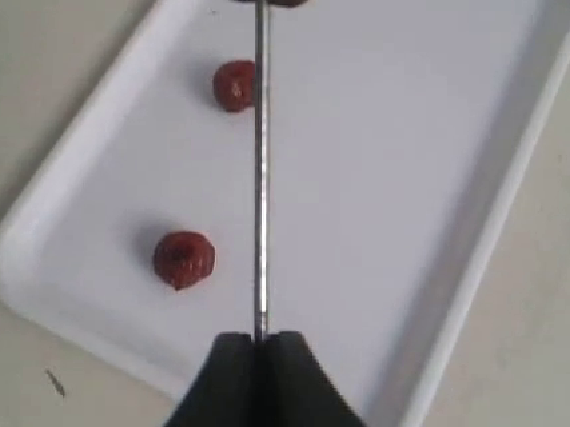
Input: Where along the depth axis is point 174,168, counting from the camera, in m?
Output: The depth is 0.298 meters.
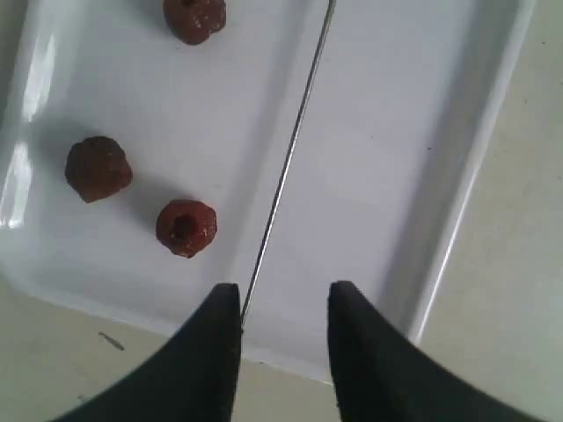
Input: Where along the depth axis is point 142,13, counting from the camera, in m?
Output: The depth is 0.182 meters.
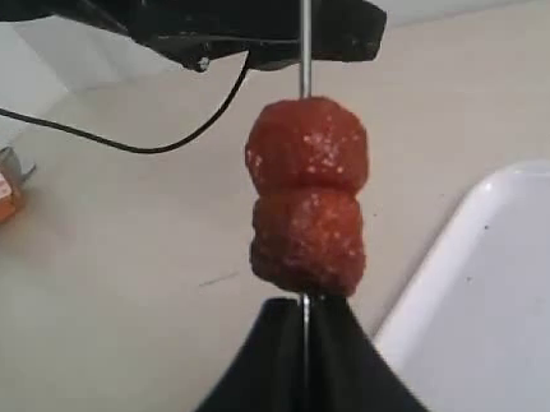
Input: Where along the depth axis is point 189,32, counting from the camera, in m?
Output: The depth is 0.252 meters.
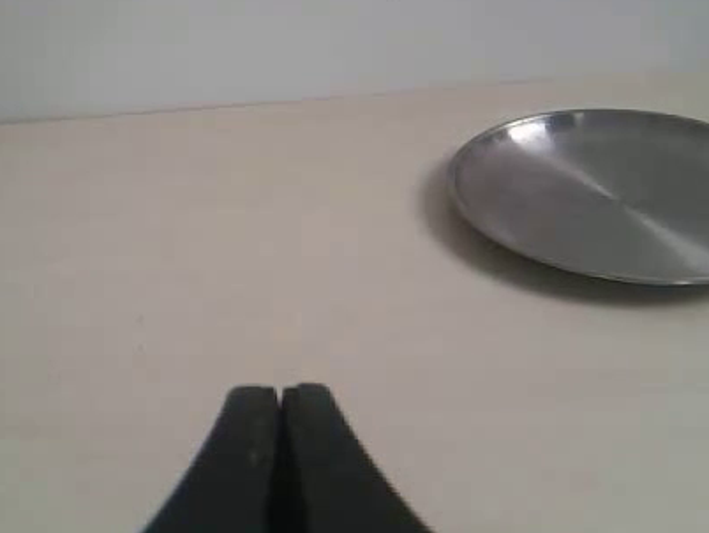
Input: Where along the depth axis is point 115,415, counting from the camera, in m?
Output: The depth is 0.392 meters.
